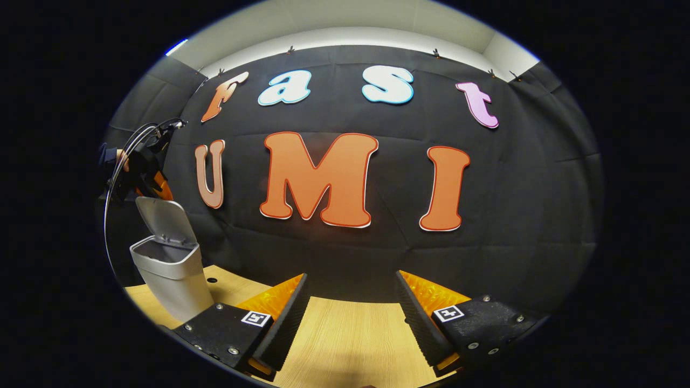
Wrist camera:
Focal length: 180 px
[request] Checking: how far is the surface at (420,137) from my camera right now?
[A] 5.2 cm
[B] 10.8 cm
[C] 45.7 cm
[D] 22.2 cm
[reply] C
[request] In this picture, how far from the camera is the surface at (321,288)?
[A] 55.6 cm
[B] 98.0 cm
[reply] A
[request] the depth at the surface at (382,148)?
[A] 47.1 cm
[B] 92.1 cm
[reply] A
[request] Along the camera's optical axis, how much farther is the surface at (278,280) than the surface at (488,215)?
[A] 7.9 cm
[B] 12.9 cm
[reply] B
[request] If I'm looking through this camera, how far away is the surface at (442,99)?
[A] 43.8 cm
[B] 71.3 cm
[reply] A
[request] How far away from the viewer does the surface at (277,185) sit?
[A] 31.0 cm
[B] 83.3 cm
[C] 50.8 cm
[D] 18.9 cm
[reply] C
